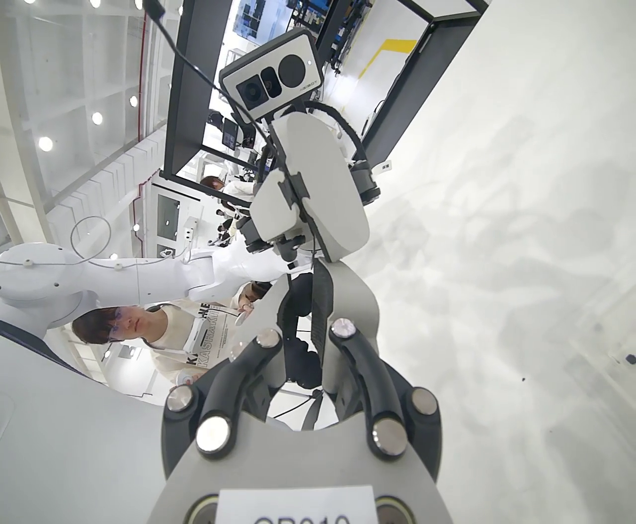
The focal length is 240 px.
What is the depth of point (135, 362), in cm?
349.9
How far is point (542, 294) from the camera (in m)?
0.156
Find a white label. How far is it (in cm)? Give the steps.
Location: (352, 504)
Endpoints: (218, 504), (374, 504)
Span in pixels = 374 - 218 = 156 px
Actual span ≈ 3.1 cm
Depth = focal length × actual span / span in pixels = 240 × 3.1 / 156 = 4.8 cm
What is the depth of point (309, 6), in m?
2.851
